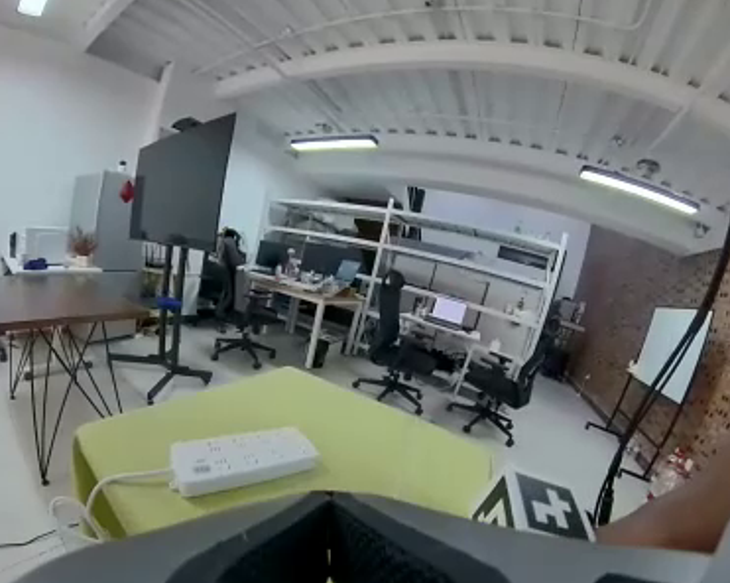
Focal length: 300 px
1. whether the strip at pixel (244, 455) is farther from the viewer than pixel (359, 377)
no
2. Distance of pixel (520, 400) from the lens? (Unit: m)
2.26 m
3. Depth reading at pixel (335, 302)? (Unit: m)
2.94 m
4. Is pixel (294, 351) further back in the scene than pixel (392, 323)?
yes
